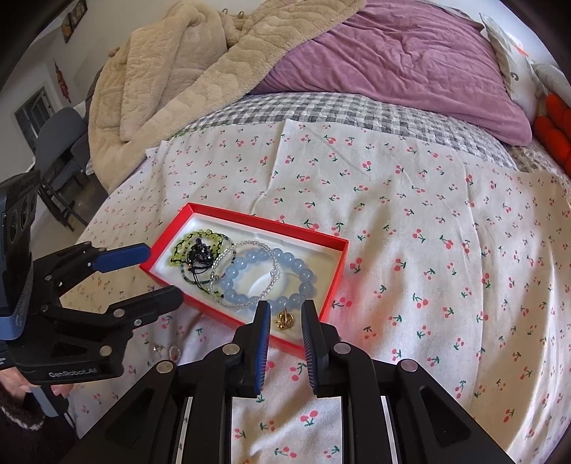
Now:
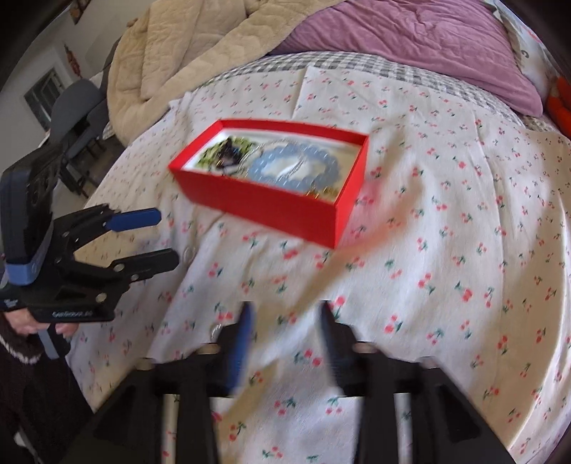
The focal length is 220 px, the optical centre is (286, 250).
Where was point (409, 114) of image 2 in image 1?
[395, 179]
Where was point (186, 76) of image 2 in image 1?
[162, 121]
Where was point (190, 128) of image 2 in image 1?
[164, 195]
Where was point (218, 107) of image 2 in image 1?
[192, 165]
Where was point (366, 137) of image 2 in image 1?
[345, 245]
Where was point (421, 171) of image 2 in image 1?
[404, 263]
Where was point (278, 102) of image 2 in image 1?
[254, 165]
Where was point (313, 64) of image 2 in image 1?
[292, 115]
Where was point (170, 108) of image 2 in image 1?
[147, 157]
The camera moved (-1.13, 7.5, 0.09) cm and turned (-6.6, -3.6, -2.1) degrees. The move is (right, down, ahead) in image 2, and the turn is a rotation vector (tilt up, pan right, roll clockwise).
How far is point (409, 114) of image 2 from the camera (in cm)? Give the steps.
Same point in image 1: (395, 179)
Lens distortion: too large to triangulate
Estimated depth ≈ 23.1 cm
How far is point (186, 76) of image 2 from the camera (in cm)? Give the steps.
Same point in image 1: (162, 121)
Lens distortion: too large to triangulate
Estimated depth ≈ 41.8 cm
